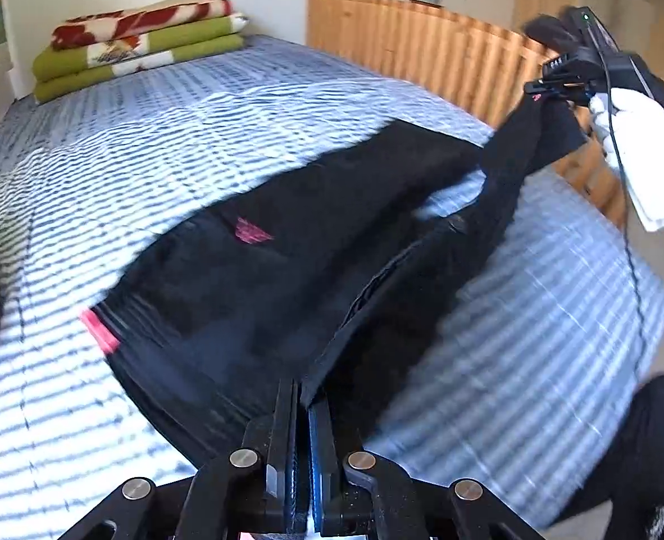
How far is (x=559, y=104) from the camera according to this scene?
0.653 feet

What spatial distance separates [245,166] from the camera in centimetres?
54.7

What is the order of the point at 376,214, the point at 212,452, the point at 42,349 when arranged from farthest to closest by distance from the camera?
1. the point at 376,214
2. the point at 42,349
3. the point at 212,452

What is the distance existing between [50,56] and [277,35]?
115.8cm

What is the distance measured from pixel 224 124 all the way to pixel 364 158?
32.1 cm

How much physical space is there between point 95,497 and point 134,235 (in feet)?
1.10

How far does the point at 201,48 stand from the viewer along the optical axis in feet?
3.87

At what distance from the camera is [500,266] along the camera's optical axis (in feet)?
1.39

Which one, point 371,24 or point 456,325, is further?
point 371,24

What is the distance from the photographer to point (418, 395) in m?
0.29

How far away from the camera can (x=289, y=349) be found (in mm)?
313

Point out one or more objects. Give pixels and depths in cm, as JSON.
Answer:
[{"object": "striped bed", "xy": [131, 141], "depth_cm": 62.5}]

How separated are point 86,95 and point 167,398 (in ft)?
4.40

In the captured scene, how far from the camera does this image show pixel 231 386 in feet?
0.92

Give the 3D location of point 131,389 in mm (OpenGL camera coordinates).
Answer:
(-185, -108, -270)

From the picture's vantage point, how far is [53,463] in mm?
206

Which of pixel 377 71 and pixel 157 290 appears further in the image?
pixel 377 71

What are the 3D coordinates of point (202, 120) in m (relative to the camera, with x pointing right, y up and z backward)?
(-0.281, 0.342, -0.693)
